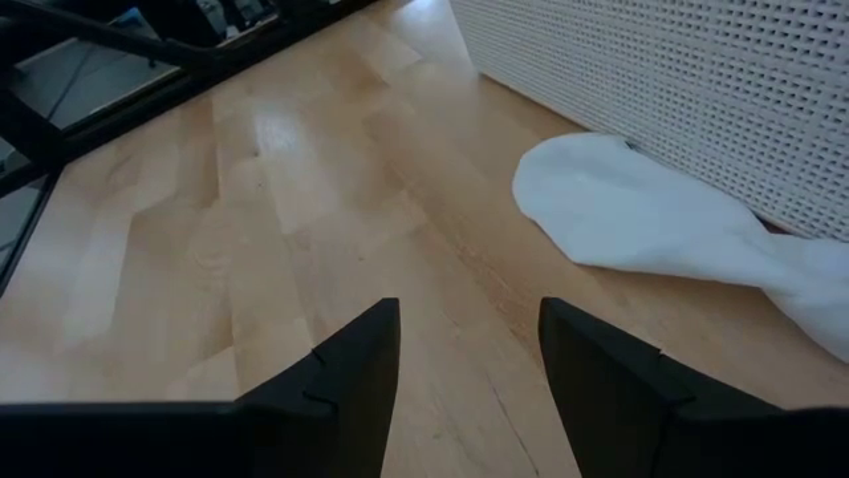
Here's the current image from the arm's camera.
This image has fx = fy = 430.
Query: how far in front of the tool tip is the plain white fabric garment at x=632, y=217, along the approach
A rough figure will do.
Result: 0.09 metres.
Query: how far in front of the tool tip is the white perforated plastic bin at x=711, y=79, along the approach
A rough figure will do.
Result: 0.09 metres.
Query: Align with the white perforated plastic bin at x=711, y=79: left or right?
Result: Right.
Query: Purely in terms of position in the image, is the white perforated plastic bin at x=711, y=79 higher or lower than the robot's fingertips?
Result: Higher.
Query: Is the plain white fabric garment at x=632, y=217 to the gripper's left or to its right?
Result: Right.
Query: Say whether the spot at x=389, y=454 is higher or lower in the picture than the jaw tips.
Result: Lower.
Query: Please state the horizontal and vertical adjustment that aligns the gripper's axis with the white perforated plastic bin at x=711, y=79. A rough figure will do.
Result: Right: 0.10 metres, then up: 0.06 metres.
